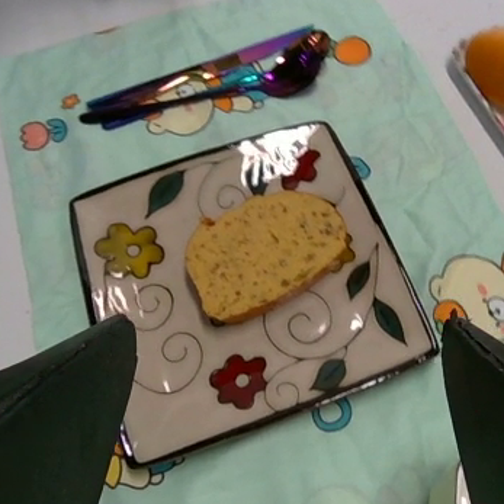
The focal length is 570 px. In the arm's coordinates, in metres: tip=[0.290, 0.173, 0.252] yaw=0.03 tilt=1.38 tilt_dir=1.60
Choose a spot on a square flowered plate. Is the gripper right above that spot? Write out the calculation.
Square flowered plate: at (211, 382)
Spot straight below the gripper: (298, 471)
Error right in the picture ≈ -0.058 m
Error up in the picture ≈ 0.054 m
Picture right, in the arm's axes = (cos(yaw), sin(yaw)) = (cos(0.03), sin(0.03)) = (1.000, 0.030)
Picture up, in the arm's axes = (-sin(yaw), cos(yaw)) = (-0.030, 1.000)
Move = error right · picture right + error up · picture up = -0.058 · (1.000, 0.030) + 0.054 · (-0.030, 1.000) = (-0.060, 0.052) m
Goal = tip + move = (0.290, 0.173) + (-0.060, 0.052) = (0.230, 0.225) m
Distance to move = √((-0.060)² + 0.052²) = 0.079 m
Lined up (within 0.02 m)? 0.079 ≥ 0.02, so no
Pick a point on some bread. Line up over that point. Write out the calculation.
Bread: at (256, 257)
Spot straight below the gripper: (298, 471)
Error right in the picture ≈ -0.031 m
Error up in the picture ≈ 0.133 m
Picture right, in the arm's axes = (cos(yaw), sin(yaw)) = (cos(0.03), sin(0.03)) = (1.000, 0.030)
Picture up, in the arm's axes = (-sin(yaw), cos(yaw)) = (-0.030, 1.000)
Move = error right · picture right + error up · picture up = -0.031 · (1.000, 0.030) + 0.133 · (-0.030, 1.000) = (-0.035, 0.132) m
Goal = tip + move = (0.290, 0.173) + (-0.035, 0.132) = (0.255, 0.305) m
Distance to move = √((-0.035)² + 0.132²) = 0.137 m
Lined up already (within 0.02 m)? 0.137 ≥ 0.02, so no
